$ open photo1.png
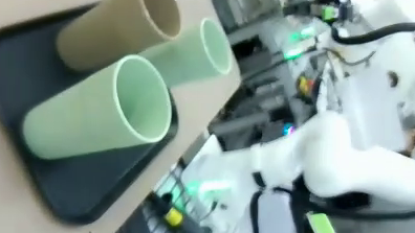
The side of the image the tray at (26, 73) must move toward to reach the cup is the right.
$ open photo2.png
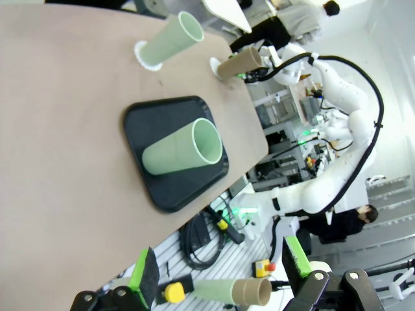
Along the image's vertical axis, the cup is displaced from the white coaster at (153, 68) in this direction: down.
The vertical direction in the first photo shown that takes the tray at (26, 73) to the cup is down.
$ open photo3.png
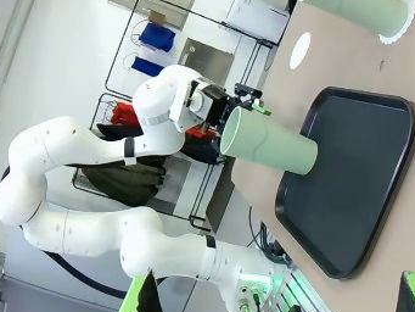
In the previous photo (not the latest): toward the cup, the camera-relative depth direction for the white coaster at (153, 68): closer
